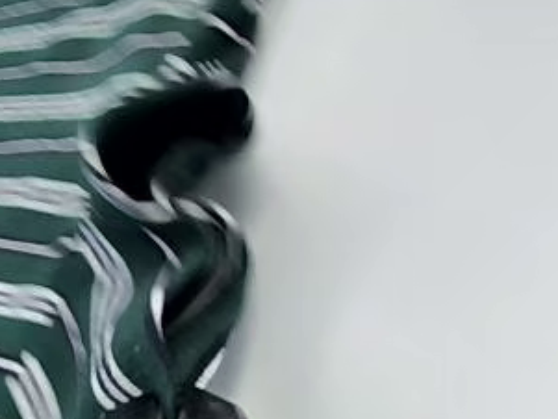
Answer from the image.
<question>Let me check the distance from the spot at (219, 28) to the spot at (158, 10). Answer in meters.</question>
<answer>About 0.03 meters</answer>
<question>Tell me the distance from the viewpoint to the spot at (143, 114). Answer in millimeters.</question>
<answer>About 157 millimeters</answer>
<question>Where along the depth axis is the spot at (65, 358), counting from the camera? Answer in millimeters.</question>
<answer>About 153 millimeters</answer>
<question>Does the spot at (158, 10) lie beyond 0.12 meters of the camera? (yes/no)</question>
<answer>Yes</answer>
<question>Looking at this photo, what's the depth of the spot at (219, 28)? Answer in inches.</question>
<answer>About 8 inches</answer>
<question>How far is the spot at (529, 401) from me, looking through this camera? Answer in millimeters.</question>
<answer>About 118 millimeters</answer>
